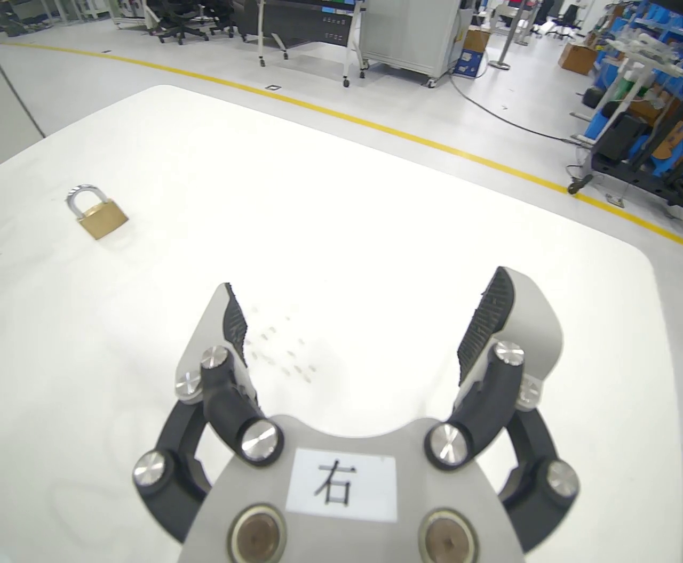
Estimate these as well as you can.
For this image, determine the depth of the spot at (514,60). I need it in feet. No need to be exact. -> 12
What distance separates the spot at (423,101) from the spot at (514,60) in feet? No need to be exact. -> 9
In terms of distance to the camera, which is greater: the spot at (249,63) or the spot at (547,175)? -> spot at (249,63)
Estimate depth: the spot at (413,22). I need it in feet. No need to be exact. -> 8
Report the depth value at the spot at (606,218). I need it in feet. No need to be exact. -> 5
